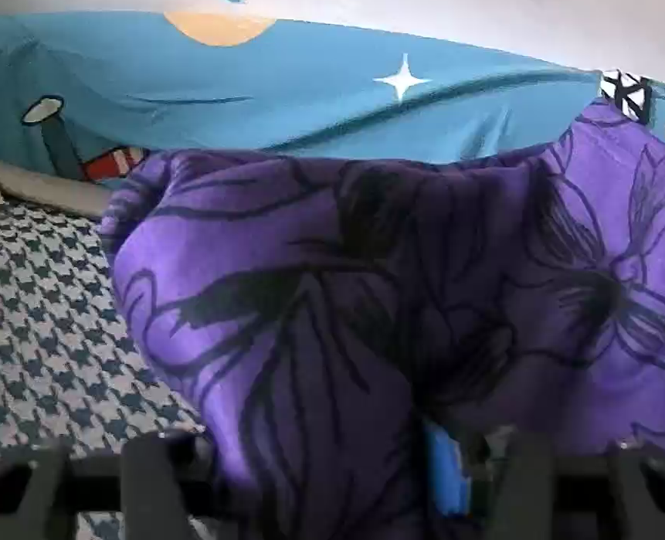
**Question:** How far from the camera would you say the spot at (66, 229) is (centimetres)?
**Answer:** Around 45.7 centimetres.

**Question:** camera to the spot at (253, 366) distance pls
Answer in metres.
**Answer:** Roughly 0.108 metres from the viewpoint.

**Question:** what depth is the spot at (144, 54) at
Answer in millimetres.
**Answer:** 496 millimetres.

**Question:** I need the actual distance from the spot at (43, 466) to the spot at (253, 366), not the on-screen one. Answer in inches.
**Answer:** Around 1.7 inches, point to point.

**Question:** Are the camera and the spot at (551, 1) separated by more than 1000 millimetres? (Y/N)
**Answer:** N

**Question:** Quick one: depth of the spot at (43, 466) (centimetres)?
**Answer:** 8.1 centimetres or so.

